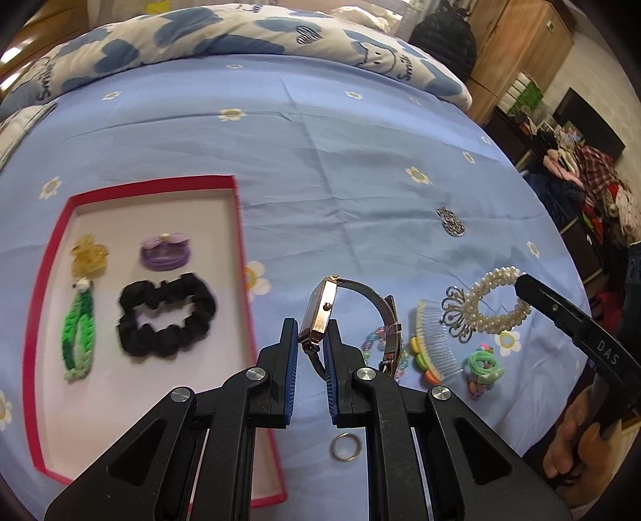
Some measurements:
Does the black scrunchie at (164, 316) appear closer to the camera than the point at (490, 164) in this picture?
yes
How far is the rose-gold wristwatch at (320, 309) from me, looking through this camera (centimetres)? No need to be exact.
roughly 12 cm
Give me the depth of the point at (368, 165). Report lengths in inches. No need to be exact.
roughly 14 in
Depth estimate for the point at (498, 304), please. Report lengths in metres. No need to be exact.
roughly 0.27 m
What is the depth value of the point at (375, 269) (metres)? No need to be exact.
roughly 0.25 m
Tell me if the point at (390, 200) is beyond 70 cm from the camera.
no
